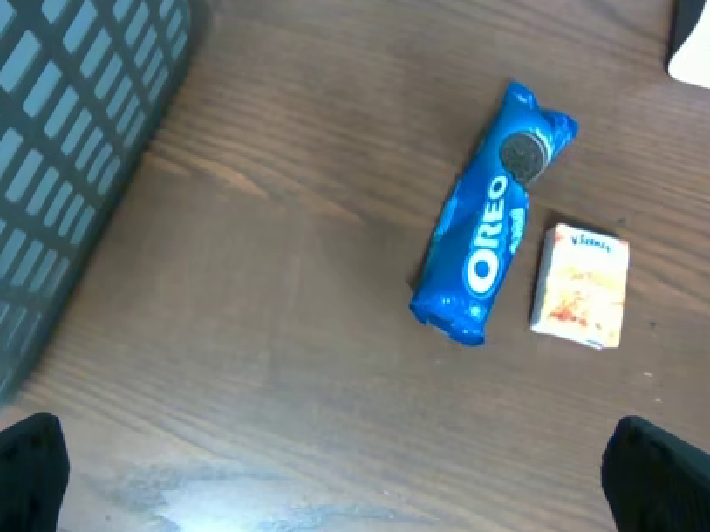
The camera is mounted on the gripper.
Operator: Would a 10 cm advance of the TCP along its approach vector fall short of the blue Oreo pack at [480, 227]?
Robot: yes
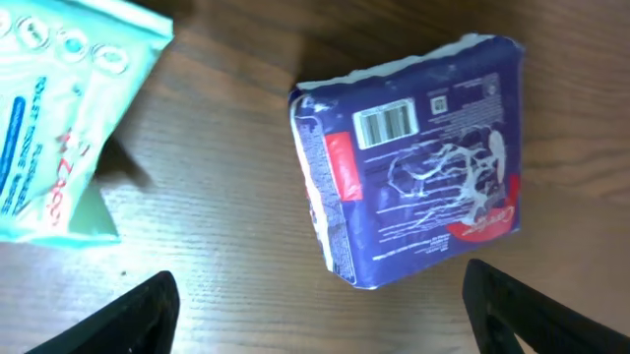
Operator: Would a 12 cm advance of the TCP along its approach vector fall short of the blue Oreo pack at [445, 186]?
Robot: no
